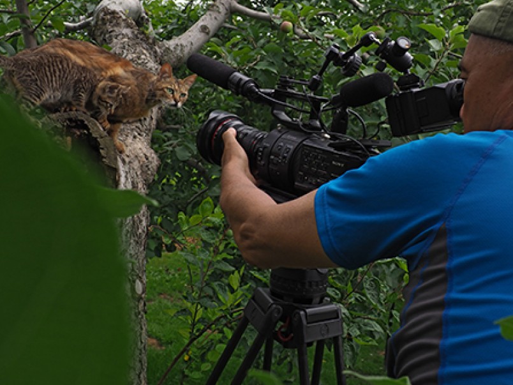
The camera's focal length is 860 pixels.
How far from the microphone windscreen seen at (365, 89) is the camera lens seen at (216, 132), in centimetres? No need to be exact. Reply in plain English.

Straight-line distance, the camera lens seen at (216, 132) to the microphone windscreen seen at (365, 89): 33 centimetres.

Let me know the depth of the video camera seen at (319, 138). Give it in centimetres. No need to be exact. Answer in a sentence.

Along the camera's viewing axis, the video camera seen at (319, 138) is 129 centimetres out.

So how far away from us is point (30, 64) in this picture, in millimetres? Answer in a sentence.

In camera coordinates, point (30, 64) has a depth of 1373 millimetres.

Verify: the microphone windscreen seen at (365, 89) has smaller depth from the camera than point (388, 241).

no

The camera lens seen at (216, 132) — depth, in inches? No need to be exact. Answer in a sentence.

From where the picture was taken, the camera lens seen at (216, 132) is about 58 inches away.

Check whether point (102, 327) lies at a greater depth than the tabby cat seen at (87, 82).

no

